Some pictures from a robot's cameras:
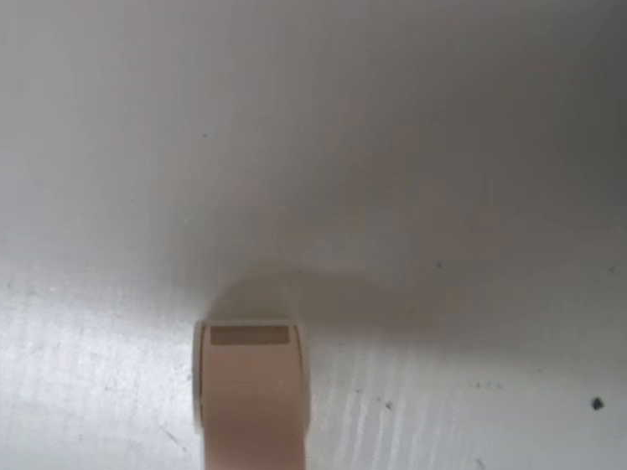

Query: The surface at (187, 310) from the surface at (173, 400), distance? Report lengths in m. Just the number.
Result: 0.025
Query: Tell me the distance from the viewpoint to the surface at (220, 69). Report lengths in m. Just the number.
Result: 0.140
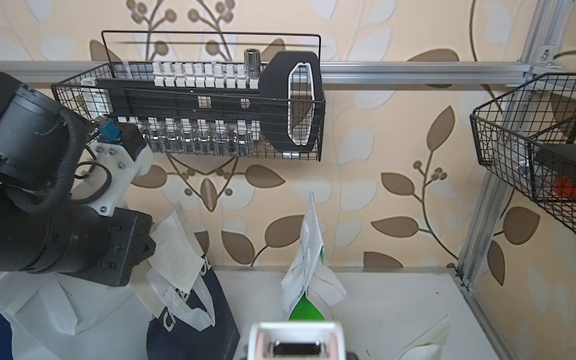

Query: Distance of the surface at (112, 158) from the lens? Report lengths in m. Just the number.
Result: 0.305
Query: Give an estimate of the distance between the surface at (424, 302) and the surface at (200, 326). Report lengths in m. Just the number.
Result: 0.448
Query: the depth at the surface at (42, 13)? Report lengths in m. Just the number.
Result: 0.554
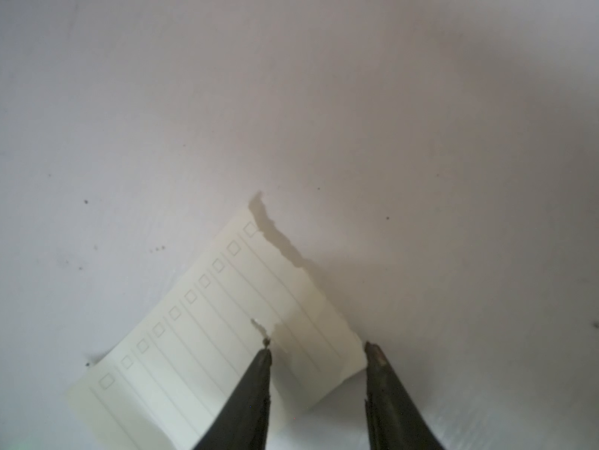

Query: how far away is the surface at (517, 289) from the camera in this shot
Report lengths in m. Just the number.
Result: 0.085
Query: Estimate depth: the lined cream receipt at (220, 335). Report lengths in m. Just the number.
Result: 0.105
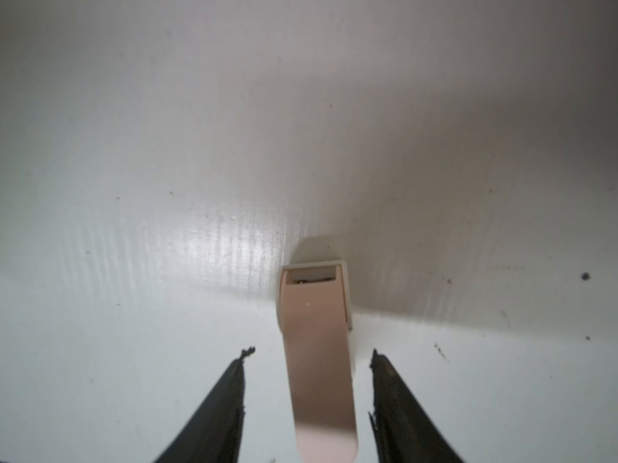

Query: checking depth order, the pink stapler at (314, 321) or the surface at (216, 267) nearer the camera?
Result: pink stapler at (314, 321)
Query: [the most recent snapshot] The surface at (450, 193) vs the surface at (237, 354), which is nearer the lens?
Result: surface at (450, 193)
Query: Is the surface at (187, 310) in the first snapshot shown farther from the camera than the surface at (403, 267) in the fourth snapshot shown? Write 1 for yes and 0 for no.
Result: 1
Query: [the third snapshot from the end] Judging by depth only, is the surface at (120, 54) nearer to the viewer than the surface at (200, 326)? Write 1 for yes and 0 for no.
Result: 0
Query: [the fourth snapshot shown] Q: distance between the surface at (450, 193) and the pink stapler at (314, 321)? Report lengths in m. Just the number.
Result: 0.071
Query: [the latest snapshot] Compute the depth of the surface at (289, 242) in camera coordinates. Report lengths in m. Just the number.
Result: 0.114
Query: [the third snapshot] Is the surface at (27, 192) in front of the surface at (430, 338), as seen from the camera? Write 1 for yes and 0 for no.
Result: 0
